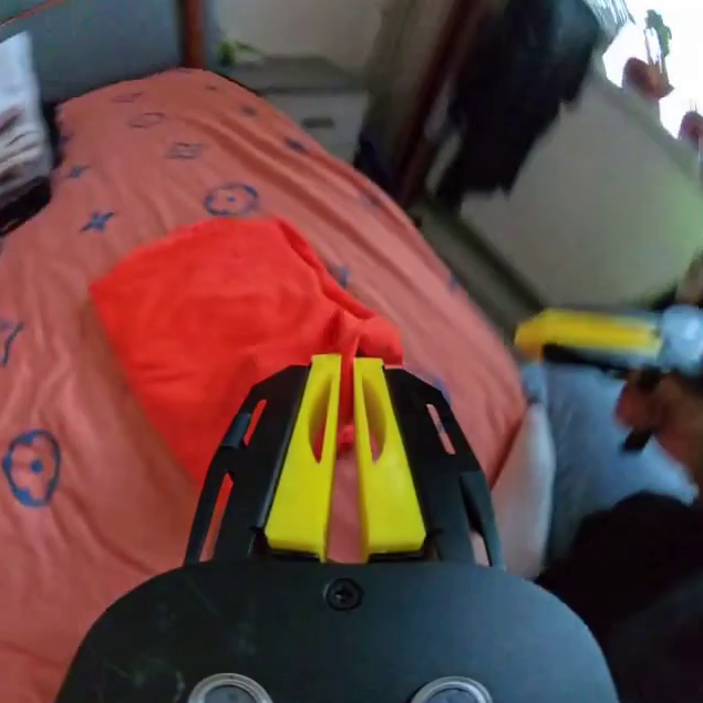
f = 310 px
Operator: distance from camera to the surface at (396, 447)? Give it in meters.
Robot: I'd say 0.083 meters.
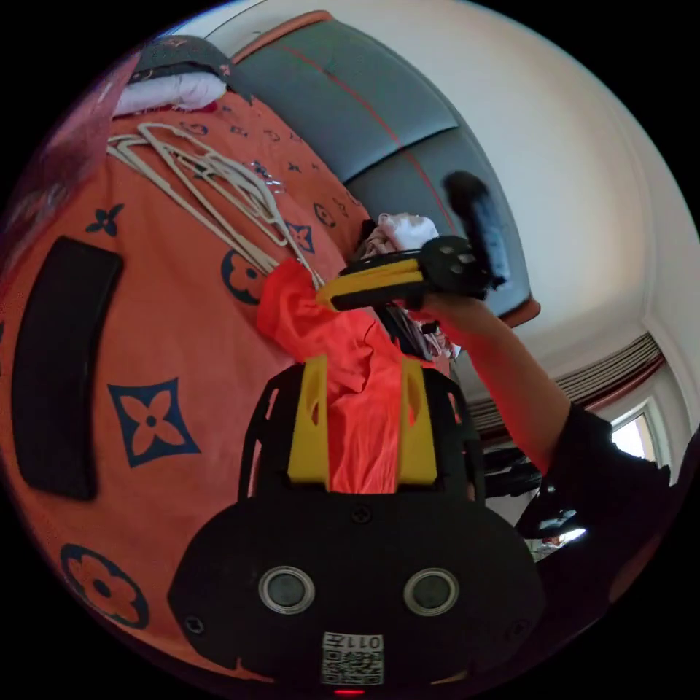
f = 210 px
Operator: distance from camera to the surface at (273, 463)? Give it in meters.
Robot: I'd say 0.065 meters.
